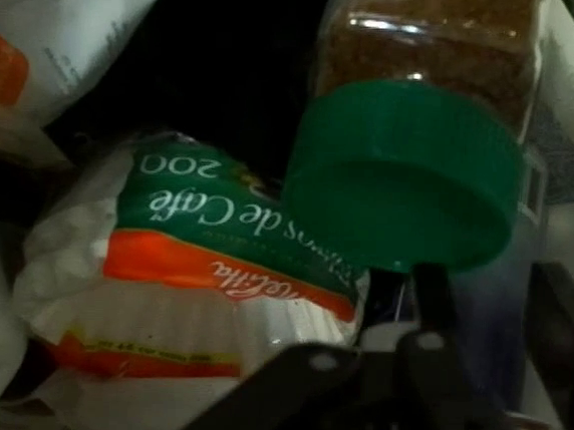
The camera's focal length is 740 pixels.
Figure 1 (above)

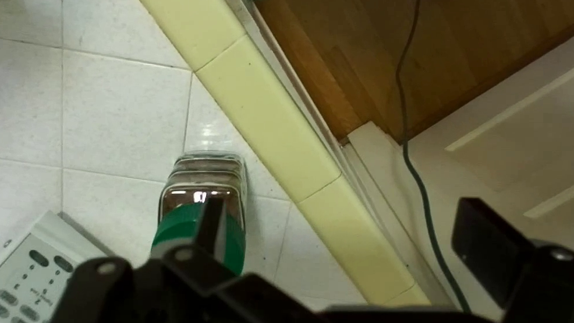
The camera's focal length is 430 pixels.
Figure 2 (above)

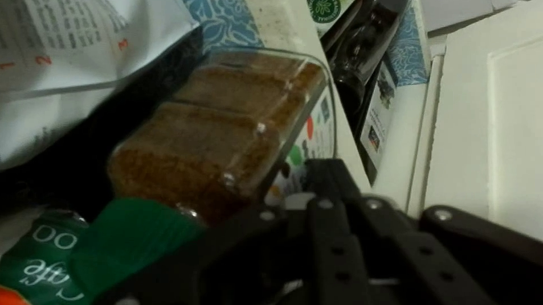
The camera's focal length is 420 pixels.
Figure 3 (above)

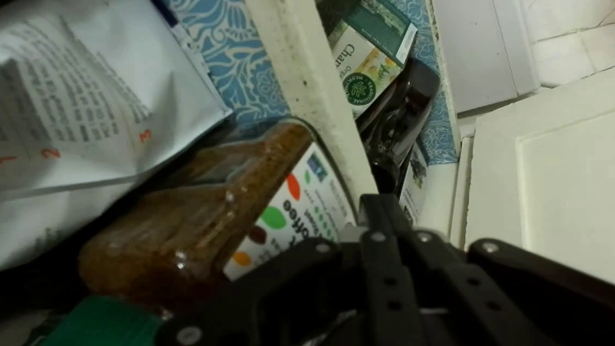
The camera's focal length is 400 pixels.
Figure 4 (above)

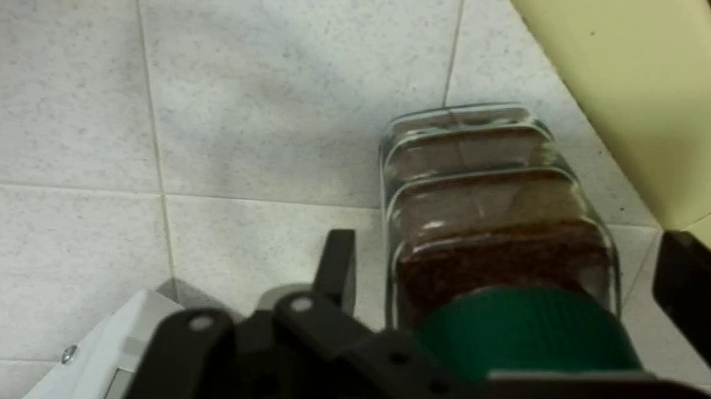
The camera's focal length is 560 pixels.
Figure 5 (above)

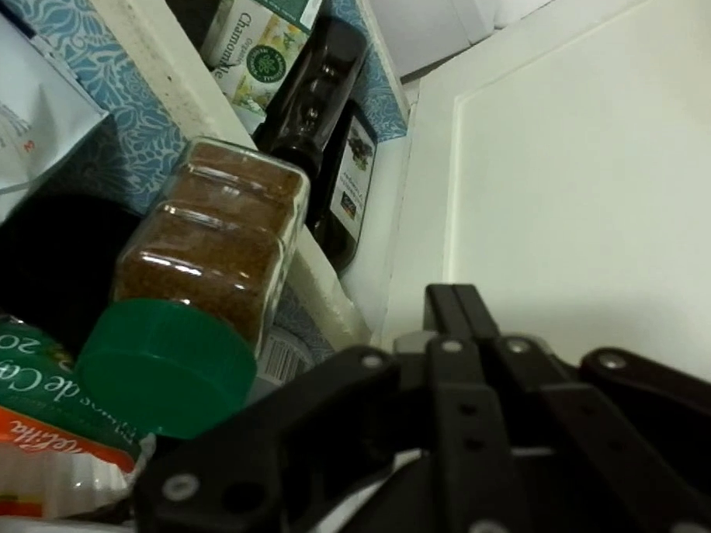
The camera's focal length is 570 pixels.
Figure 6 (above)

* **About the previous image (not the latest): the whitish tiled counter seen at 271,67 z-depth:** 20.0 centimetres
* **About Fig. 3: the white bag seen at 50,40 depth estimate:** 13.5 centimetres
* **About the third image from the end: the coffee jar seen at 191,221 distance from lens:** 12.8 centimetres
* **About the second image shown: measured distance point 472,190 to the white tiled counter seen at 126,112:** 86.7 centimetres
